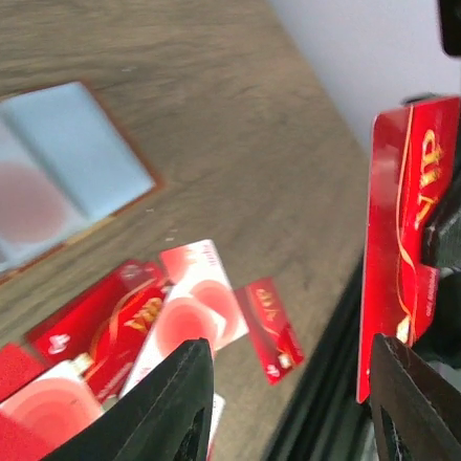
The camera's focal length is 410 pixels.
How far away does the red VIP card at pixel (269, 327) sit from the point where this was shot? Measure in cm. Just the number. 36.8
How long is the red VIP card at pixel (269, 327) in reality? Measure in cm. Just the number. 8.5
